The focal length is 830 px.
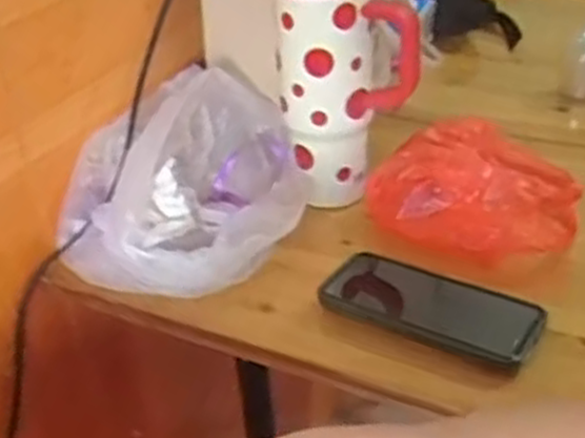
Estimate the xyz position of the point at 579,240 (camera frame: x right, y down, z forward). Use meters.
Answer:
(0.244, 0.018, 0.712)

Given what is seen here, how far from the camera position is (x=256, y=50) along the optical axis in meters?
0.843

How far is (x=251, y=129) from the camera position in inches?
32.48

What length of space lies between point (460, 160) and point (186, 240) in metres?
0.249

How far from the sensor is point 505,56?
1106 millimetres

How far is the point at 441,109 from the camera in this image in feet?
3.275

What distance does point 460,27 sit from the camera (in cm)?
117.2

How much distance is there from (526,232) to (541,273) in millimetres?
38

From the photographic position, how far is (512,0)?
117.8 centimetres

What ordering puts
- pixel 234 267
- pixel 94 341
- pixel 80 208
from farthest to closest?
pixel 94 341
pixel 80 208
pixel 234 267

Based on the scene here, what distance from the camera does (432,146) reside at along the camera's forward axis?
767 millimetres

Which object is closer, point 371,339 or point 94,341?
point 371,339

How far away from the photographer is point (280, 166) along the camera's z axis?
820 mm

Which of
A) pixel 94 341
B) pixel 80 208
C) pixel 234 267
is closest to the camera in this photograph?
pixel 234 267

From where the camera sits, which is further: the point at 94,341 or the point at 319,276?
the point at 94,341

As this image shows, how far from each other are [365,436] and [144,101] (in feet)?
1.679

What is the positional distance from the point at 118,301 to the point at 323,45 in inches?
10.80

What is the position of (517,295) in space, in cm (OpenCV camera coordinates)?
(17.9, 6.1, 66.5)

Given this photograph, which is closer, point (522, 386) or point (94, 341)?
point (522, 386)

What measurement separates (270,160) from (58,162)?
0.208 m

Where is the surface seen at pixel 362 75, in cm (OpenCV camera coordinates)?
(6.0, -12.4, 71.3)

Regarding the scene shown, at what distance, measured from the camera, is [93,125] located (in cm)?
80.1

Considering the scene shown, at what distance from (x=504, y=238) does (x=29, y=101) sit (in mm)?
421
